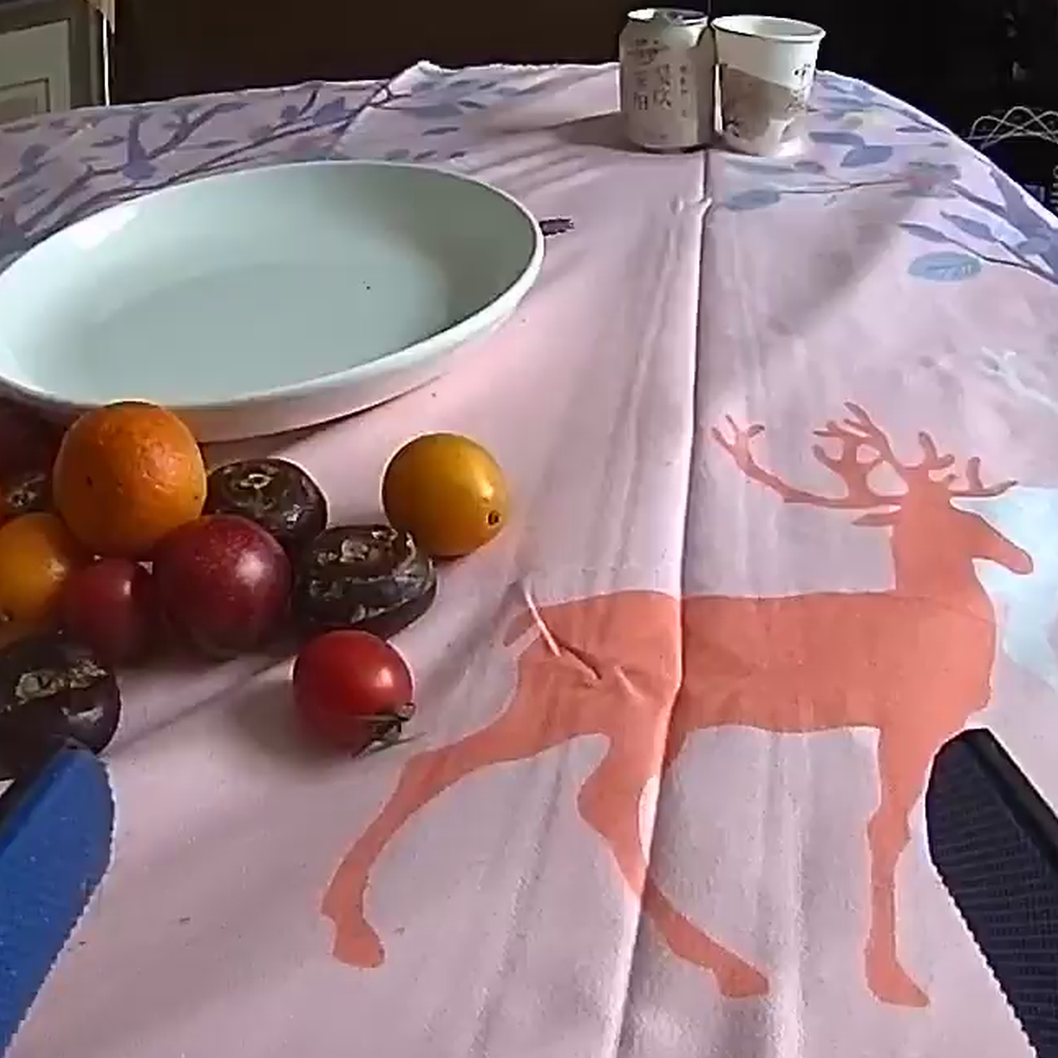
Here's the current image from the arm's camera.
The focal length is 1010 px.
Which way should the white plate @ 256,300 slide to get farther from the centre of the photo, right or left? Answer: left
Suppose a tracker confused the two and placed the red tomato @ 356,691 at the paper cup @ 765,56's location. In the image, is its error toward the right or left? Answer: right
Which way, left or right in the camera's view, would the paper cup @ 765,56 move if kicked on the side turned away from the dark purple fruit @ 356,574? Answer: left
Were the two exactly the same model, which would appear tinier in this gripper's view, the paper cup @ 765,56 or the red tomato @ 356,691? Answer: the paper cup
